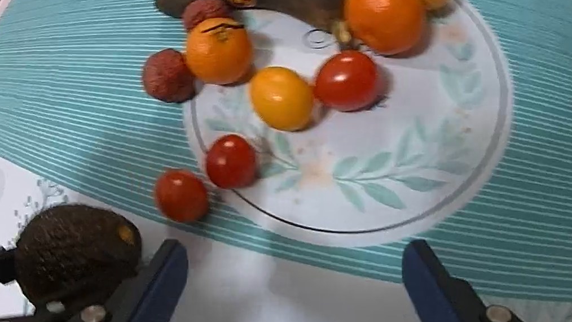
Is the width of the cherry tomato at (232,156) larger than 5cm? True or false?

false

Right or left: which way would the wrinkled fruit at (169,79) need to move to be horizontally centred in the frame?

right

With the wrinkled fruit at (169,79) as the fixed target, is the cherry tomato at (232,156) moved down or up in the image?

up

